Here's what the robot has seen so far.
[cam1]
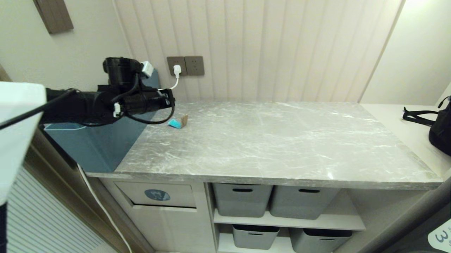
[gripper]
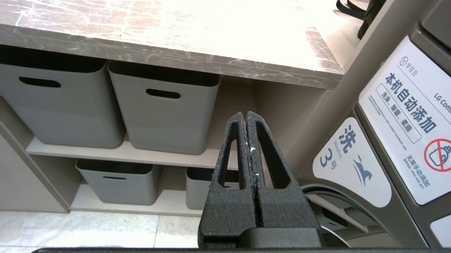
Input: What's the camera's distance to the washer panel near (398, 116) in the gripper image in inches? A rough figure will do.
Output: The camera is 11 inches from the washer panel near (398, 116) in the gripper image.
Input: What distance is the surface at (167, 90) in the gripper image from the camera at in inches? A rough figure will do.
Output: Somewhere near 21 inches.
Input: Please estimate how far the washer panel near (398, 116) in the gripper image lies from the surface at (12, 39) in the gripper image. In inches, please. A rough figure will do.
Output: I get 22 inches.
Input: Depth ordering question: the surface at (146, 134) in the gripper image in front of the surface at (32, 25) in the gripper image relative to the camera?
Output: no
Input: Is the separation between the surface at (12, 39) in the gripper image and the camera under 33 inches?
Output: yes
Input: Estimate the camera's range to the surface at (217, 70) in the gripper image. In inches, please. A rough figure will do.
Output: Somewhere near 16 inches.
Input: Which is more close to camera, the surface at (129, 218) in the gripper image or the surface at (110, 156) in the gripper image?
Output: The surface at (110, 156) in the gripper image is nearer the lens.
